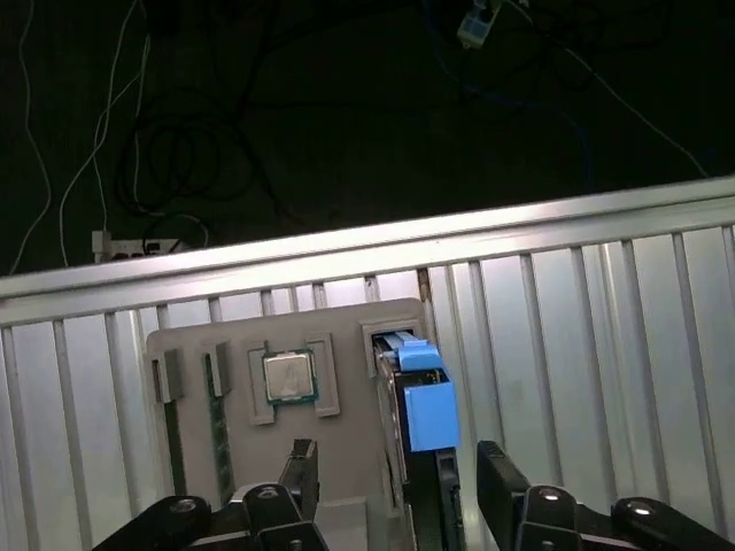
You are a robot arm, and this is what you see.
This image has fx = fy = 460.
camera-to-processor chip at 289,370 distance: 32 cm
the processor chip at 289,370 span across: 3 cm
